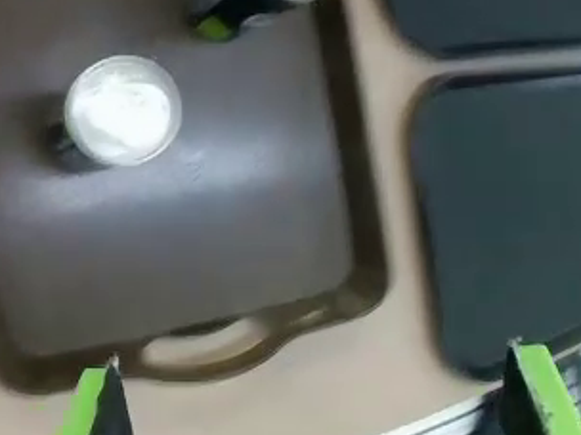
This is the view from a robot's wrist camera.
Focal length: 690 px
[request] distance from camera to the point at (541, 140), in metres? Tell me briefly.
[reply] Measured from the camera, the point at (541, 140) is 0.631 m away.
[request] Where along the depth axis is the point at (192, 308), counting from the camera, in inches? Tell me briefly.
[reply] From the viewpoint of this photo, the point at (192, 308) is 18.5 in away.
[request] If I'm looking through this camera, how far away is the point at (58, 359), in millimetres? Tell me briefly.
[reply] Along the camera's viewing axis, the point at (58, 359) is 423 mm out.
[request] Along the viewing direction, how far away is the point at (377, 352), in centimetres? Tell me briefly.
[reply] Measured from the camera, the point at (377, 352) is 57.3 cm away.
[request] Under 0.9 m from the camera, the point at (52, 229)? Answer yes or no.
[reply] yes
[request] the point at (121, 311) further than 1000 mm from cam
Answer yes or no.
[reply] no
